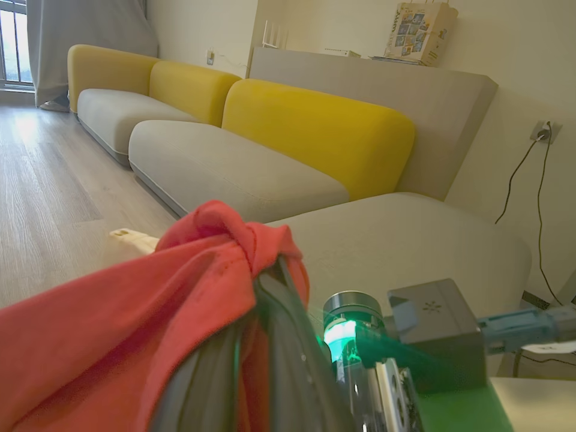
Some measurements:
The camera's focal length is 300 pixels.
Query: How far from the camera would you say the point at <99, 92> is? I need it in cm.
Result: It's roughly 199.9 cm from the lens.
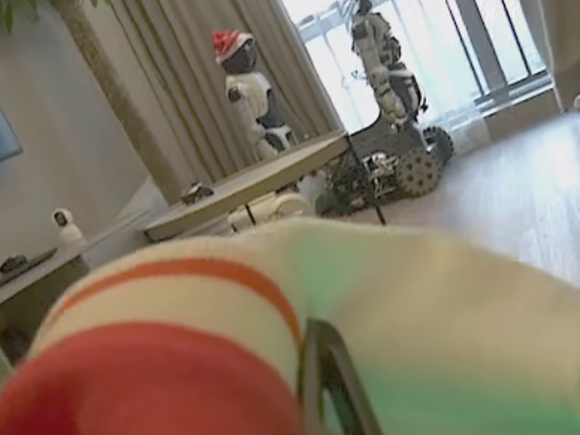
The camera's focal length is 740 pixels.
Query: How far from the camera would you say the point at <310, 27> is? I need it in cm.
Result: It's roughly 374.4 cm from the lens.
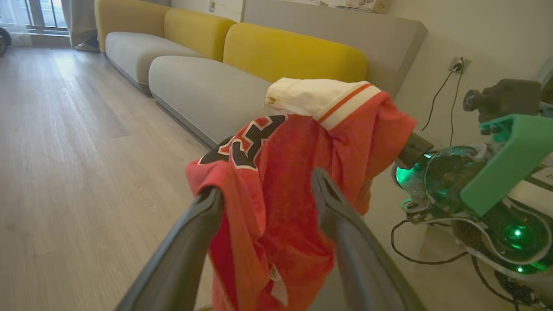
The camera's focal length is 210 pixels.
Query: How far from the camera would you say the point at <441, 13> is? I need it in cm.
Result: It's roughly 117.7 cm from the lens.
